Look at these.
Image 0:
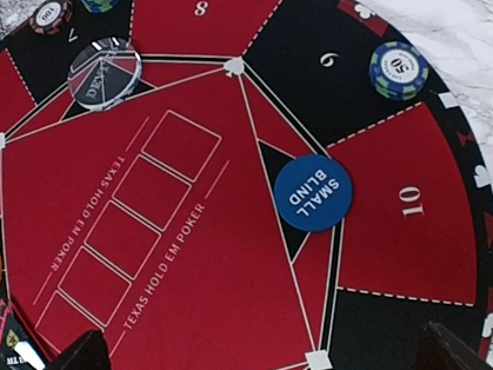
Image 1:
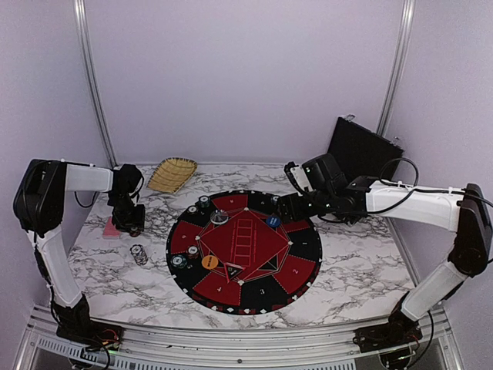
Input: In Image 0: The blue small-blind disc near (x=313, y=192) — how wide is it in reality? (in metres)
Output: 0.048 m
